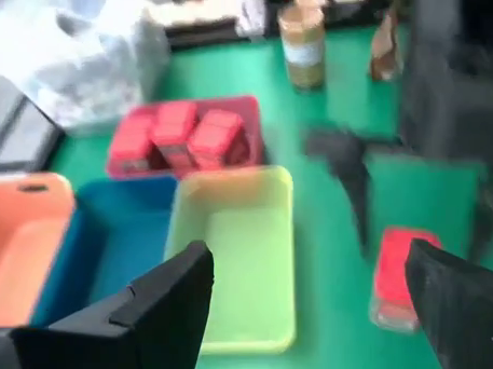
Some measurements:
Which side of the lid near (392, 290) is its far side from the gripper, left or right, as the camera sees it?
Right
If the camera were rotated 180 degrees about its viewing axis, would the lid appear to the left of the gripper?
Yes
